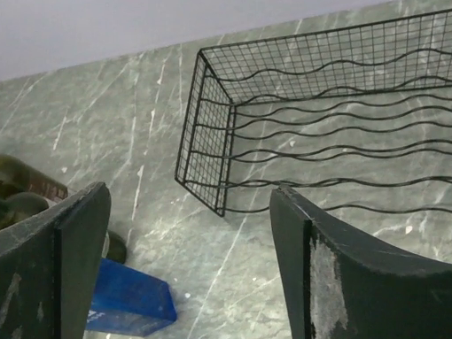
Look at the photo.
> If I widen the canvas only on the side opposite where the dark wine bottle at pixel <0, 211> lies relative to the gripper, do I extend the left or right edge?
[a] left
[b] right
b
> With y measured upward from the image's bottom edge, is the y of the dark wine bottle at pixel <0, 211> greater than the y of the blue bottle at pixel <130, 311>?
[a] yes
[b] no
a
> After img = np.flipud(img), which side of the dark wine bottle at pixel <0, 211> is the blue bottle at pixel <130, 311> on, left or right?
[a] left
[b] right
b
